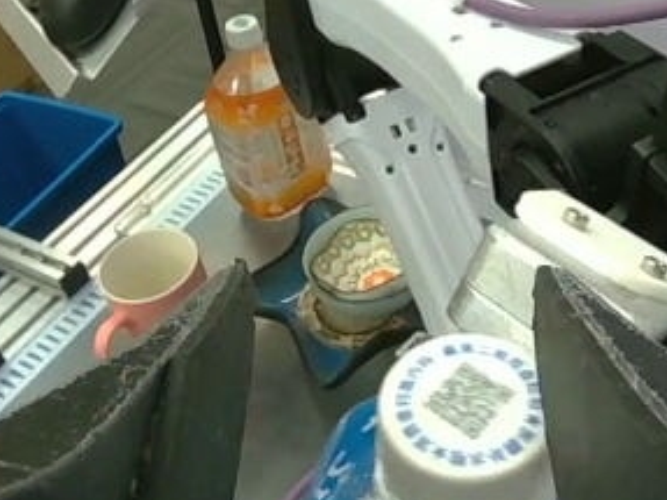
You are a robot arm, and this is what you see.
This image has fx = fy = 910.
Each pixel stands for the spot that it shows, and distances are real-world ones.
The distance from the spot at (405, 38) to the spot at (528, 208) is 22 cm.
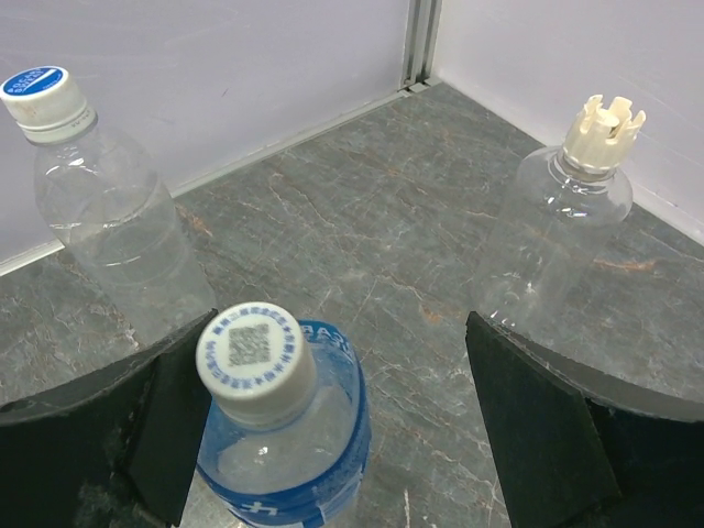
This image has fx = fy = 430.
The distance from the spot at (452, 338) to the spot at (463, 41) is 41 cm.
